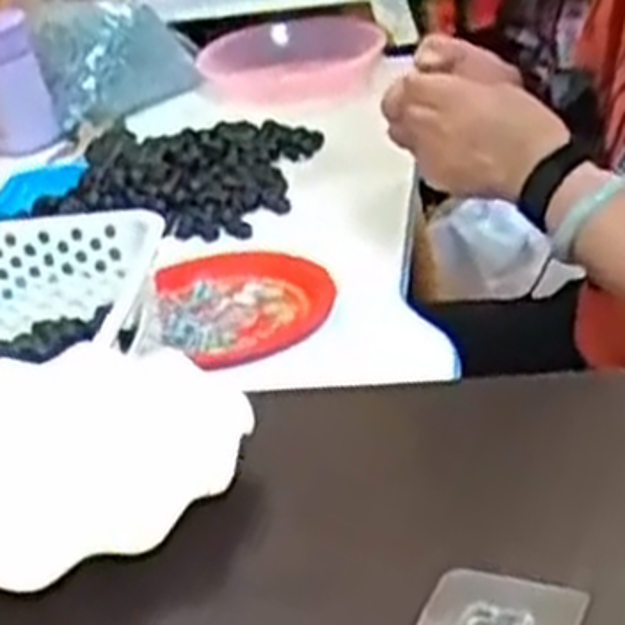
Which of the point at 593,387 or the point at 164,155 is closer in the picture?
the point at 593,387

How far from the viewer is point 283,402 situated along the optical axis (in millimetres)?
683

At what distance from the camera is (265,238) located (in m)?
1.11

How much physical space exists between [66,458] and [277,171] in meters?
0.63

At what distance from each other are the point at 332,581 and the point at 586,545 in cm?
10.3

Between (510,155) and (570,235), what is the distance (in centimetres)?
7.2

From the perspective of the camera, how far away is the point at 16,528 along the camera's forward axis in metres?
0.58

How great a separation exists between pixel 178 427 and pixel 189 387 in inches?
1.97

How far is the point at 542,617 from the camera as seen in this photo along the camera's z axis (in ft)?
1.70

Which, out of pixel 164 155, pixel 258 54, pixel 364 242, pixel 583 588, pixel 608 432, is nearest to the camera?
pixel 583 588

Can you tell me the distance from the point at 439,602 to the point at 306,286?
0.52 meters

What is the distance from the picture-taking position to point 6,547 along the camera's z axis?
1.877 ft

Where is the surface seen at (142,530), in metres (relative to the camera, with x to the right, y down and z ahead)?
(-0.069, 0.088, 0.571)

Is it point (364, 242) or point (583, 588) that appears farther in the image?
point (364, 242)

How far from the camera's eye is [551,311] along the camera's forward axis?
3.978ft

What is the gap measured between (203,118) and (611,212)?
652 mm

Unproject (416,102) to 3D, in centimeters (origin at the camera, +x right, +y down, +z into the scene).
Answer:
(6.8, -13.7, 93.3)

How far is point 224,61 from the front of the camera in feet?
4.68

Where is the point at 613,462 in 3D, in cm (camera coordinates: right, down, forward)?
(13.0, 6.5, 60.7)

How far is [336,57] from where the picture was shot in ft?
4.70

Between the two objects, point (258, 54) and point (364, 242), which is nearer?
point (364, 242)

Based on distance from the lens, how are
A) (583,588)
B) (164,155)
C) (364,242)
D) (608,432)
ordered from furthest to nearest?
(164,155) > (364,242) > (608,432) > (583,588)

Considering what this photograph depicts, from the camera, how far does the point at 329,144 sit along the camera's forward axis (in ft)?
4.24
